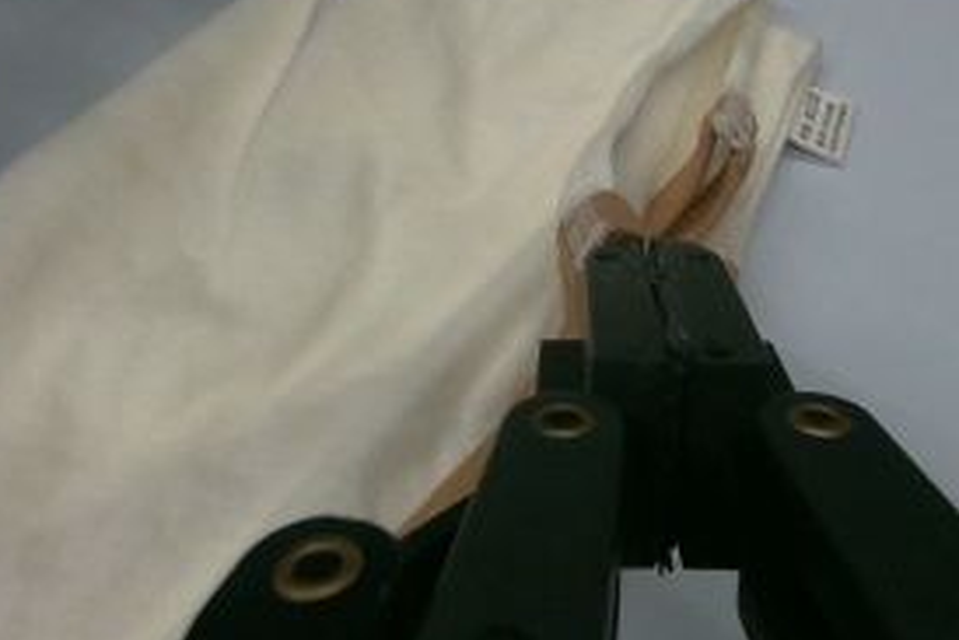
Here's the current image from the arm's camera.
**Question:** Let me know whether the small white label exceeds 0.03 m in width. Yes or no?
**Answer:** no

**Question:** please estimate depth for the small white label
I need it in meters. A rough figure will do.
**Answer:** 0.17

